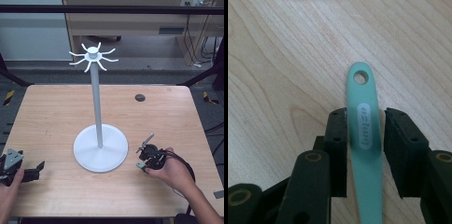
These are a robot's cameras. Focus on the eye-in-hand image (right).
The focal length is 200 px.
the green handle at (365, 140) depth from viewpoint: 9 centimetres
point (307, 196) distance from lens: 5 centimetres
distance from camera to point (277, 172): 12 centimetres
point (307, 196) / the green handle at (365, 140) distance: 4 centimetres
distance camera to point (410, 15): 11 centimetres
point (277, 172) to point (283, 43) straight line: 7 centimetres
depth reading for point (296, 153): 12 centimetres
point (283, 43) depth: 11 centimetres
